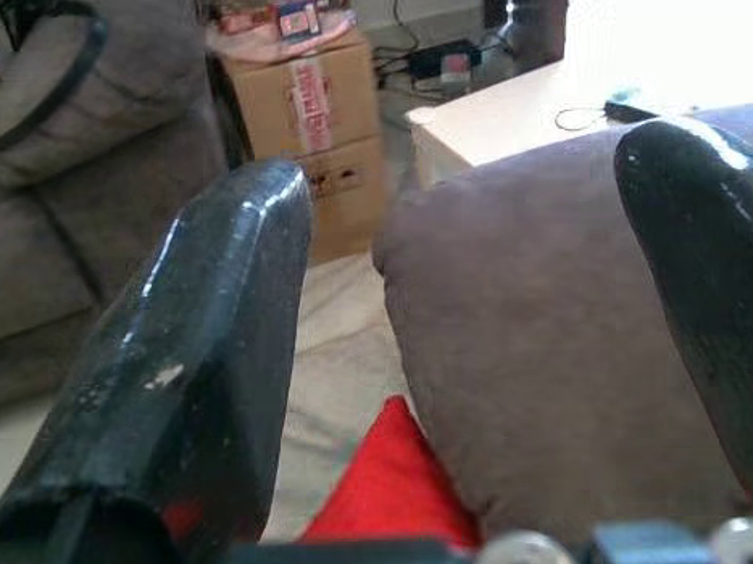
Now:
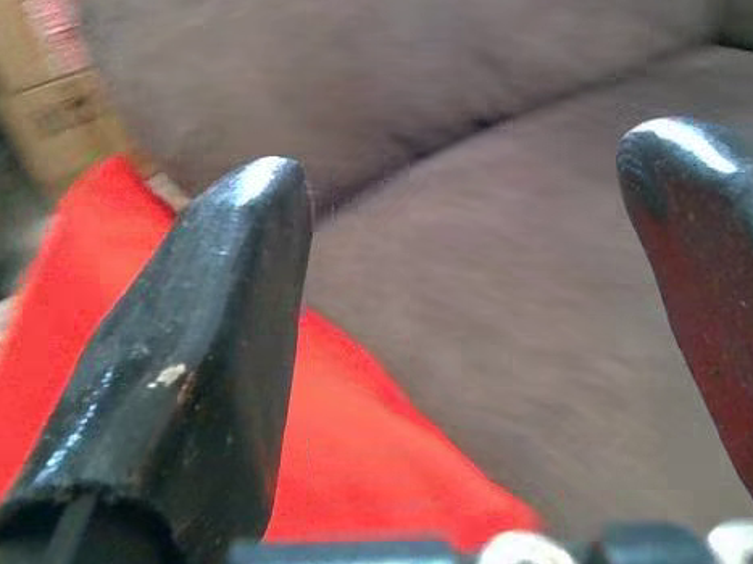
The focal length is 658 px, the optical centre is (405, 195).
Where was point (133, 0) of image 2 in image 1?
[459, 291]
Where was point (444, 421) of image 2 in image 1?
out of view
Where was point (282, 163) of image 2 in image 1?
moved
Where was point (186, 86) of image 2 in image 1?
[509, 422]
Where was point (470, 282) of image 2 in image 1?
out of view
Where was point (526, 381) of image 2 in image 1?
out of view
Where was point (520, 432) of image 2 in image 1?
out of view
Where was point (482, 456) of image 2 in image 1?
out of view
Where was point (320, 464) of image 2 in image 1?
out of view
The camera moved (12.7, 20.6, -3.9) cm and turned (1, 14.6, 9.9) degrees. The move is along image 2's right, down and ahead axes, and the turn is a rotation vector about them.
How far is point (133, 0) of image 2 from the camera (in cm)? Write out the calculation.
In image 1: (459, 291)
Lens distortion: small
Without the rotation = (459, 291) rotated by (-1, -14.6, -9.9) degrees = (308, 307)
Shift in y = 307 - 0 = 307 px
Pixels from centre = 307 - 195 = 112 px
Depth = (focal length · move down - pixels from centre · move ahead) / shift = (658 · 20.6 - 112 · (-3.9)) / 307 = (13554.8 - (-436.8)) / 307 = 13991.6 / 307 = 45.6 cm
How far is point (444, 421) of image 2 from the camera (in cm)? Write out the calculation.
In image 1: out of view, so can't triangulate
Depth by eye ≈ 33.3 cm
